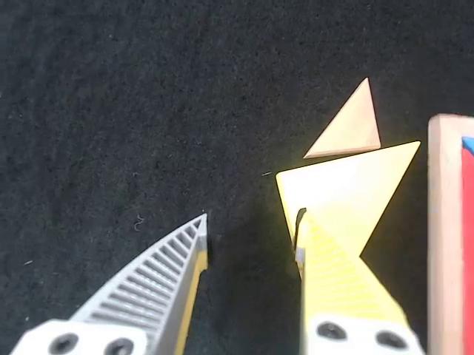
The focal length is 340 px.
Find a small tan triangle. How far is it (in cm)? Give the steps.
Location: (352, 126)
Edges: (334, 117), (376, 149)
Span in the image = sqrt((376 - 334)^2 + (149 - 117)^2) = 53 px
Actual span ≈ 2.5 cm
Distance from the camera = focal length * actual span / span in the image = 340 * 2.5 / 53 = 16.0 cm
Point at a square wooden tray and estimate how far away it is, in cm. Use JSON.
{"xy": [444, 222], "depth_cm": 15.2}
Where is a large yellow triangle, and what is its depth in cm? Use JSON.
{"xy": [348, 188], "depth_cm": 14.9}
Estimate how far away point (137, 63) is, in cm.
16.1
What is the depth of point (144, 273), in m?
0.10
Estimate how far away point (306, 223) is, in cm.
12.4
